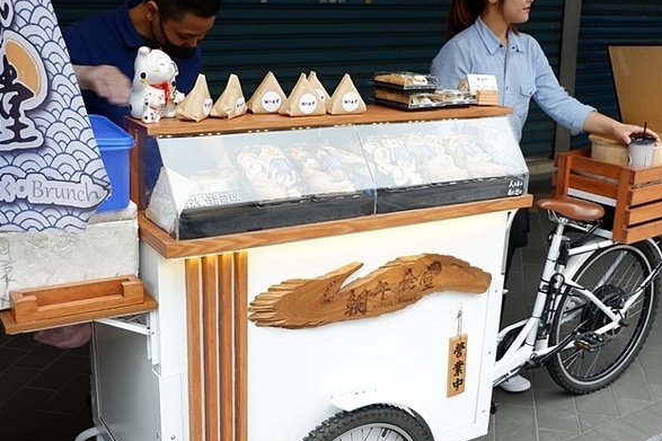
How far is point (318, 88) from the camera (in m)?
1.672
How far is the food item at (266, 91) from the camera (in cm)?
154.4
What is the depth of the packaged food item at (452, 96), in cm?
180.8
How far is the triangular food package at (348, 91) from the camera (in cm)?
160.1
